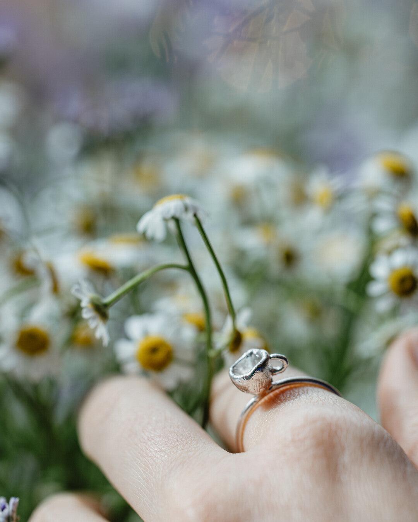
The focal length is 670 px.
From the camera's viewpoint, the farther of the green stem seen at (207, 322) and the yellow flower center seen at (154, 353) is the yellow flower center.
The silver ring is at a depth of 12.8 centimeters.
Between the green stem seen at (207, 322) and the silver ring seen at (262, 382), the distance is 1.7 centimeters.
The distance separating the spot at (92, 357) and the daisy flower seen at (157, 348) is roughly 2.5 centimeters.
